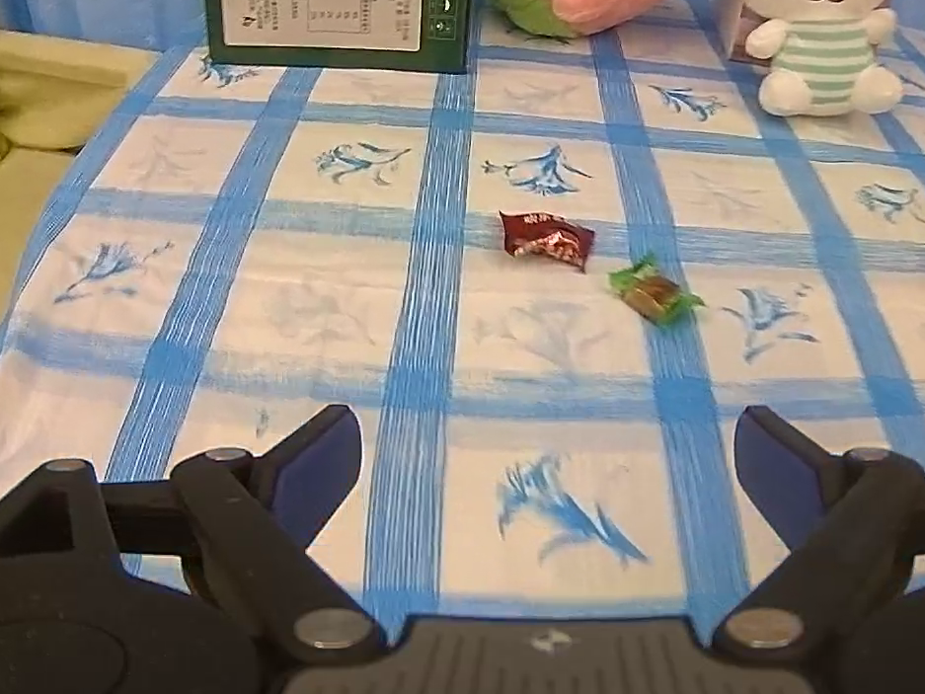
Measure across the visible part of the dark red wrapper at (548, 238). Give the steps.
True size ≈ 5.0 cm
Opposite edges: (502, 228), (591, 248)
Apparent size = √((591 − 502)² + (248 − 228)²) = 91 px
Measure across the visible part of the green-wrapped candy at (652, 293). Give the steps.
True size ≈ 3.9 cm
Opposite edges: (624, 269), (681, 317)
Apparent size = √((681 − 624)² + (317 − 269)²) = 75 px
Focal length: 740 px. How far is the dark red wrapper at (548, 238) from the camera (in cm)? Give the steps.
Distance = focal length × true size / apparent size = 740 × 5.0 / 91 = 40.7 cm
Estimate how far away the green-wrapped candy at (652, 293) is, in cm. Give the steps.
Distance = focal length × true size / apparent size = 740 × 3.9 / 75 = 38.5 cm
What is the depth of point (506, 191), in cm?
44.1
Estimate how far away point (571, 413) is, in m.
0.325
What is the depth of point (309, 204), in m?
0.410
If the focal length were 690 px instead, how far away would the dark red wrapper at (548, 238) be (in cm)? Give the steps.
Distance = focal length × true size / apparent size = 690 × 5.0 / 91 = 37.9 cm
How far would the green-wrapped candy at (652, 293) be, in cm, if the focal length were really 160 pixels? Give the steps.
Distance = focal length × true size / apparent size = 160 × 3.9 / 75 = 8.3 cm
